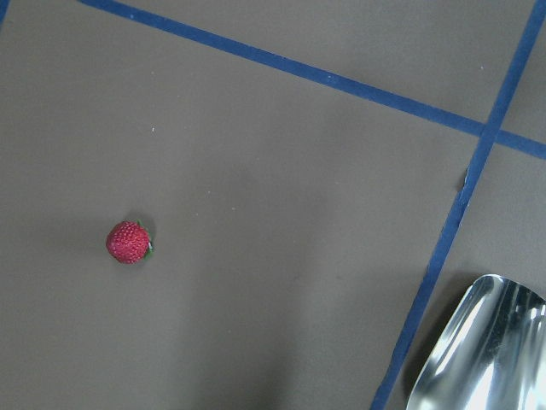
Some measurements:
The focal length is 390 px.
Prompt: How far is the strawberry @ (128, 243) from the metal scoop @ (478, 350) in centimeters? A rough figure will do. Number only.
Response: 26

Prompt: To grasp the strawberry, what opening width is needed in centimeters? A rough figure will do. Number only.
Response: 3

